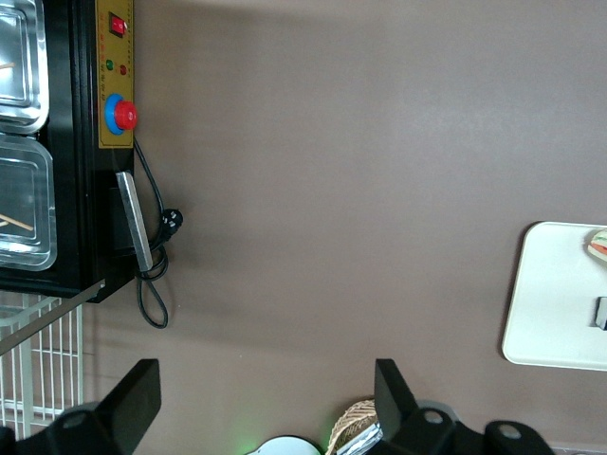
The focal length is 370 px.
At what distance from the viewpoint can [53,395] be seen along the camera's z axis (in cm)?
70.5

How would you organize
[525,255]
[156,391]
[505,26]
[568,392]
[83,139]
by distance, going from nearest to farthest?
[156,391], [83,139], [505,26], [525,255], [568,392]

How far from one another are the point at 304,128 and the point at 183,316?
1.285 feet

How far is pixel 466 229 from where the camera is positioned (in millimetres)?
598

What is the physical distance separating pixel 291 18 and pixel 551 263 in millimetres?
566

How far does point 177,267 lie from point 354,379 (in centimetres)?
37.4

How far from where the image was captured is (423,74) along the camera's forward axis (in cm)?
55.4

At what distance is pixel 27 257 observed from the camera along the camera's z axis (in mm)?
498

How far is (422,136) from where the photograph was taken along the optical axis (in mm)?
571

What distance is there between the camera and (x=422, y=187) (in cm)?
58.7

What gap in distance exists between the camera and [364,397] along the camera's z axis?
26.40 inches

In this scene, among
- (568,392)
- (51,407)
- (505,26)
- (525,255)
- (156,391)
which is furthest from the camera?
(51,407)

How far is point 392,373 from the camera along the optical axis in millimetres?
122

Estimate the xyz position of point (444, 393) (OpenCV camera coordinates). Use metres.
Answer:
(0.249, 0.291, 0.660)

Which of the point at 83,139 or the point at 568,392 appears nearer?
the point at 83,139

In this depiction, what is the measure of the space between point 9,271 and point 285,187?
41.1 cm

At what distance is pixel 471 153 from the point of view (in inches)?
22.52

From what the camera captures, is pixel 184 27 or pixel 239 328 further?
pixel 239 328

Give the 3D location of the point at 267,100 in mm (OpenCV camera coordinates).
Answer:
(-60, -207, 573)

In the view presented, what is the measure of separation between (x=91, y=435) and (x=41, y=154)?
1.626 feet

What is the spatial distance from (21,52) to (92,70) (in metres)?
0.078

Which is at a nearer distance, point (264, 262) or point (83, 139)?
point (83, 139)

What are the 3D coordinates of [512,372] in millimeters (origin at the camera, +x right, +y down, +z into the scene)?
(364, 246, 645)
